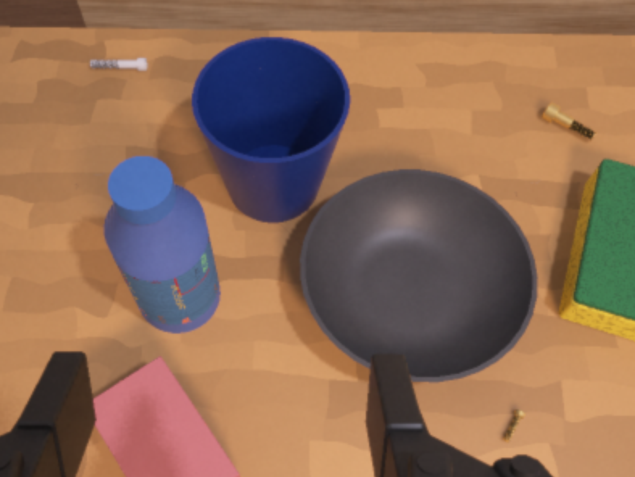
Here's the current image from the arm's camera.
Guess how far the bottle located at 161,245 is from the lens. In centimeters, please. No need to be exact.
The bottle located at 161,245 sits about 33 cm away.
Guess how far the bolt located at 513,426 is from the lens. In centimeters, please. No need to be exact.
The bolt located at 513,426 sits about 39 cm away.
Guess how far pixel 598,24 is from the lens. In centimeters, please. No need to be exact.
Pixel 598,24 sits about 96 cm away.
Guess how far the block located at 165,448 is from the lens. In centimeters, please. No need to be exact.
The block located at 165,448 sits about 34 cm away.
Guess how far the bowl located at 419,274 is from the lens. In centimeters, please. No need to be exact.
The bowl located at 419,274 sits about 44 cm away.
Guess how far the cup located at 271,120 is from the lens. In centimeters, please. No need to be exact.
The cup located at 271,120 sits about 46 cm away.
